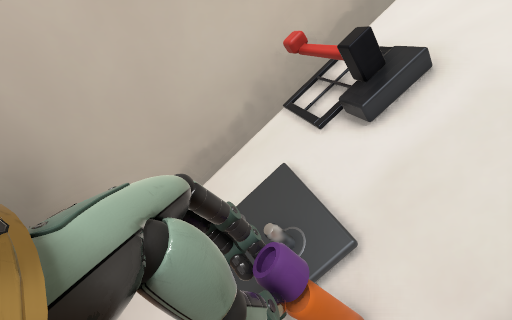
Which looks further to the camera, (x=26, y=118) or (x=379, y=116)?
(x=26, y=118)

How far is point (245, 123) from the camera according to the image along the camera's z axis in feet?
1.869

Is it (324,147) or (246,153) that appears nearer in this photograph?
(324,147)

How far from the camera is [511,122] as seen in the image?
0.197m

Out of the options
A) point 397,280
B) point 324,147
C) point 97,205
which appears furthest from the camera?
point 324,147

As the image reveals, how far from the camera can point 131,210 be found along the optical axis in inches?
2.77

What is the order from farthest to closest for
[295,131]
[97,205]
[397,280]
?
[295,131]
[397,280]
[97,205]

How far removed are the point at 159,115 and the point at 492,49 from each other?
51.9 cm

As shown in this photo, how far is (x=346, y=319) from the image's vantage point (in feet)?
0.499

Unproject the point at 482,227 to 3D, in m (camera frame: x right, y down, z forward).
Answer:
(0.162, 0.048, 0.169)

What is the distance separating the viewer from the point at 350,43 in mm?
270

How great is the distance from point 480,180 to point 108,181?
2.012 feet

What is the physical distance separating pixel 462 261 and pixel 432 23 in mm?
328

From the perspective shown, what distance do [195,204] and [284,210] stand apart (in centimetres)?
17.9

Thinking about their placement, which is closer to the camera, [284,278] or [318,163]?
[284,278]

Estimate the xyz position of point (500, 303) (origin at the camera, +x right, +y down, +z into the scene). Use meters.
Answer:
(0.150, 0.088, 0.145)

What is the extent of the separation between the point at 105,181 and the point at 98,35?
0.969 ft

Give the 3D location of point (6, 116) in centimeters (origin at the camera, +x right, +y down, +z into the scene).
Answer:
(-44.5, -7.8, 42.1)

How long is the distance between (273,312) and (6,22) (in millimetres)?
555

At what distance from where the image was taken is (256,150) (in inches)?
16.84

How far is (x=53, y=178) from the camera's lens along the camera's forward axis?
0.490 metres

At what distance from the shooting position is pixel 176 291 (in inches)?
2.75

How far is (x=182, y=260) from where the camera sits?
0.071 m
